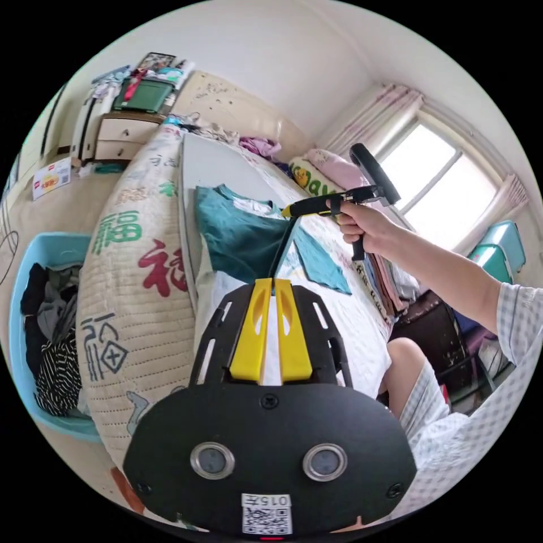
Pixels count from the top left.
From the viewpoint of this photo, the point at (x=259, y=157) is 131.1 centimeters away.
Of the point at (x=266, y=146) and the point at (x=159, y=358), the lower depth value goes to the point at (x=159, y=358).
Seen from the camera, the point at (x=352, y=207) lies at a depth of 21.2 centimeters.
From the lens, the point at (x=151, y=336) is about 12.6 centimeters away.
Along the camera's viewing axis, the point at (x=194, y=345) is 15.0 centimeters out.
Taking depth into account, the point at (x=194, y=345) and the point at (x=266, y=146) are 189.0 centimeters apart.
